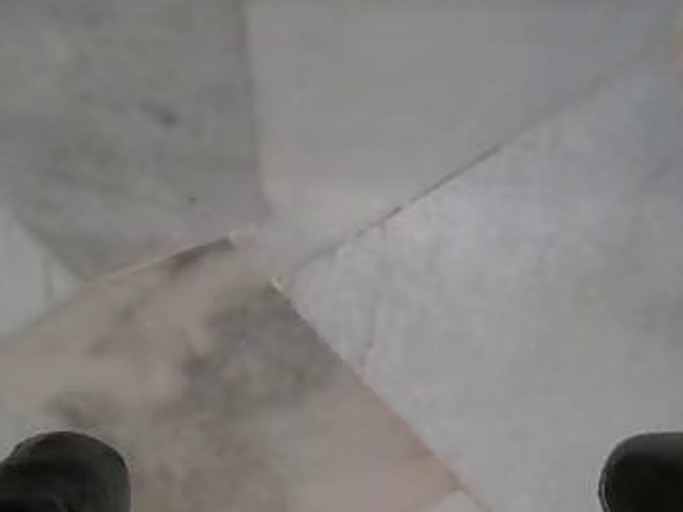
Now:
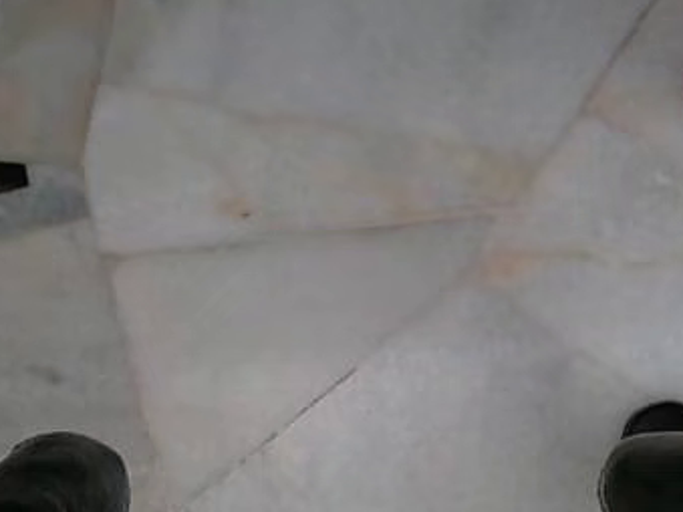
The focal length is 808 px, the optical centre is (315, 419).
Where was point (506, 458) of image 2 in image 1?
[649, 266]
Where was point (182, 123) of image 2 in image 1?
out of view
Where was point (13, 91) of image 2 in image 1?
out of view
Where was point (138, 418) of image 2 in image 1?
[253, 172]
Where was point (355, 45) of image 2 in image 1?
out of view
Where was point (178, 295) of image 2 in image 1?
[316, 38]
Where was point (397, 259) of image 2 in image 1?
[573, 23]
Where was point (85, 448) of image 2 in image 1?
on the gripper
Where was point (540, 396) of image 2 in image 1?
out of view
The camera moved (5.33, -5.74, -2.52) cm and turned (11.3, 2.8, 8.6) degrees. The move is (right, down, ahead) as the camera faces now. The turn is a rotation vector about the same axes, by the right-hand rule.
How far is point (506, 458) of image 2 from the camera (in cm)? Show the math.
Same point in image 1: (649, 266)
Lens distortion: small
With the camera's turn undone = (649, 266) rotated by (-11.3, -2.8, -8.6) degrees = (583, 385)
Disparity in x = 583 - 506 = 77 px
Pixels from centre = 583 - 315 = 268 px
Depth = (focal length × move right - pixels from centre × move ahead) / disparity = (808 × 5.33 - 268 × (-2.52)) / 77 = (4306.64 - (-675.36)) / 77 = 4982 / 77 = 64.7 cm
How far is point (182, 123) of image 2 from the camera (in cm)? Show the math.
Same point in image 1: out of view, so can't triangulate
Estimated depth ≈ 69.1 cm
